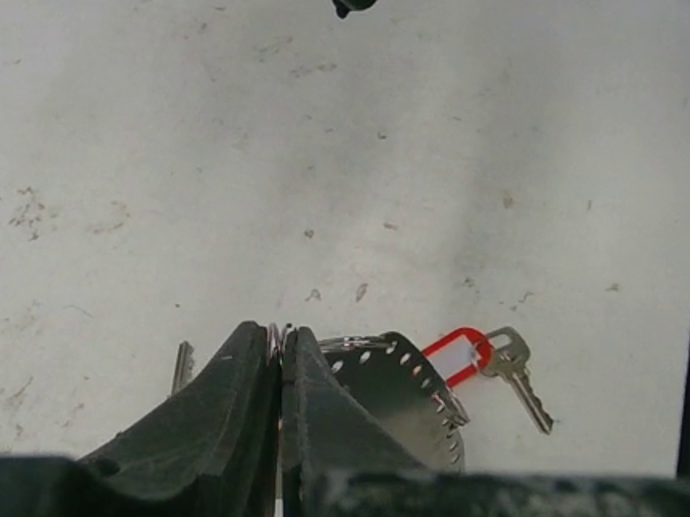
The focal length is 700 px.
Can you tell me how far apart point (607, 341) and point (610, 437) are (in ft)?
0.154

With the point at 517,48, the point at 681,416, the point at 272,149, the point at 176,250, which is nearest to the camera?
the point at 681,416

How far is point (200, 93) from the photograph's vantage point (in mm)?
425

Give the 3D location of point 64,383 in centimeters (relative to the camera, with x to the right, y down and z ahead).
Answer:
(-13.7, 6.1, 33.0)

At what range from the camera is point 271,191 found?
0.386m

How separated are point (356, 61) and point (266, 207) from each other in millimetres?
121

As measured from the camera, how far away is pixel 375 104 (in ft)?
1.368

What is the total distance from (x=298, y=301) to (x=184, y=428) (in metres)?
0.264

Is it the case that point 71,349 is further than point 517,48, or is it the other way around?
point 517,48

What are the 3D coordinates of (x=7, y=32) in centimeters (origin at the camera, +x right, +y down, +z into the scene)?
(-23.2, -15.5, 45.9)

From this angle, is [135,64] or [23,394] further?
[135,64]

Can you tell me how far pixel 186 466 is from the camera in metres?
0.074

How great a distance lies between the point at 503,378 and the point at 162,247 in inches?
7.39

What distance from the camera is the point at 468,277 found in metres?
0.357

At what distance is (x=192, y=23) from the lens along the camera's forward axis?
0.458 m

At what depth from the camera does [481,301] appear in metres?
0.350

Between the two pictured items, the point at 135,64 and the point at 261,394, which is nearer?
the point at 261,394

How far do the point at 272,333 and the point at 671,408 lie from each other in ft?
0.614

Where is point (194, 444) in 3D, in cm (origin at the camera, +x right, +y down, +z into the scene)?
(-1.8, 2.2, 8.2)

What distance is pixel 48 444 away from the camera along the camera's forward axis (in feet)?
1.031

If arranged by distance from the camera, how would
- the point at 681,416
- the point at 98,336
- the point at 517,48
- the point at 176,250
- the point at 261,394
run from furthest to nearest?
the point at 517,48, the point at 176,250, the point at 98,336, the point at 681,416, the point at 261,394

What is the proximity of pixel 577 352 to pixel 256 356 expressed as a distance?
0.252m

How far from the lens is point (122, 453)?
78 mm
